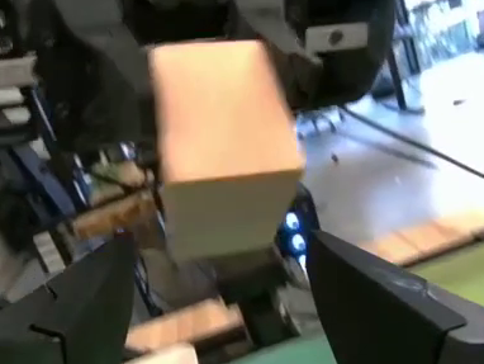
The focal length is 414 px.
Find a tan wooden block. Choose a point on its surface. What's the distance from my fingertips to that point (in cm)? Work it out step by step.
Where the fingertips would meet: at (232, 252), depth ≈ 10.9 cm
Tan wooden block: at (220, 136), depth ≈ 9.5 cm
Ahead = object depth − fingertip depth = 9.5 − 10.9 = -1.4 cm
Right of the fingertips ≈ -0.4 cm
Down from the fingertips ≈ -2.9 cm
Distance = √(ahead² + right² + down²) = √((-1.4)² + (-0.4)² + (-2.9)²) = 3.2 cm
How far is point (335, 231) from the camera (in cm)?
257.8
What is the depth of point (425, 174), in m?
2.833
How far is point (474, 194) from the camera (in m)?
2.366
